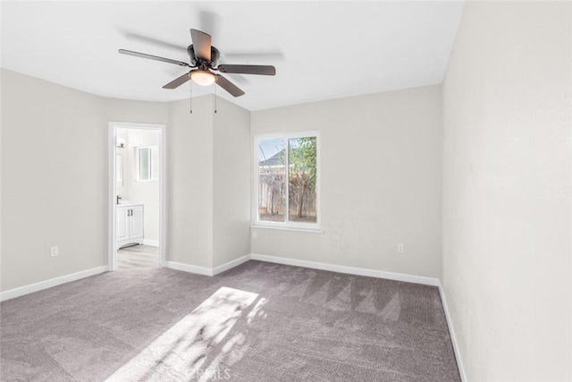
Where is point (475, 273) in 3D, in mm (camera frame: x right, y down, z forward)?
(1080, 467, 1486)

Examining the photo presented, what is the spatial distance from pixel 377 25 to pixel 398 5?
0.84 ft

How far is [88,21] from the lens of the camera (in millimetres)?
2123

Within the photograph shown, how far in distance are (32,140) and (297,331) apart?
12.6 ft

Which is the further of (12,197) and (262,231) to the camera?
(262,231)

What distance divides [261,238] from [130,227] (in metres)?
3.01

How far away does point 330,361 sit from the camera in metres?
1.97

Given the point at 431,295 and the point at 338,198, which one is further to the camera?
the point at 338,198

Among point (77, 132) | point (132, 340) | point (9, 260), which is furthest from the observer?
point (77, 132)

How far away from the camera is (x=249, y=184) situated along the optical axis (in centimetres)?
472

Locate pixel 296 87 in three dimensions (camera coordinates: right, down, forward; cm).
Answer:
(14, -139, 351)

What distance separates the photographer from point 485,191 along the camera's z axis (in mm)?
1319

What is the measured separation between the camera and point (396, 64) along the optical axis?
9.35ft

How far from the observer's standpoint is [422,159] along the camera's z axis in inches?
136

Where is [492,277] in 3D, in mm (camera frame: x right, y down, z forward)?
(939, 393, 1187)

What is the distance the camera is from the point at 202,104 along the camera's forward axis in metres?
3.90

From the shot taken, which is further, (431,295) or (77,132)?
(77,132)

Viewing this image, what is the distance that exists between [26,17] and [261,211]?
3.58m

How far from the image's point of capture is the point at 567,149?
0.66 metres

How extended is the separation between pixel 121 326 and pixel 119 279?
1.50m

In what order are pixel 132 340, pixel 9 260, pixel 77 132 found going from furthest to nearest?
1. pixel 77 132
2. pixel 9 260
3. pixel 132 340

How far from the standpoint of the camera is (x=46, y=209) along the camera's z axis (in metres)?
3.36

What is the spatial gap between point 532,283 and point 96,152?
483 centimetres
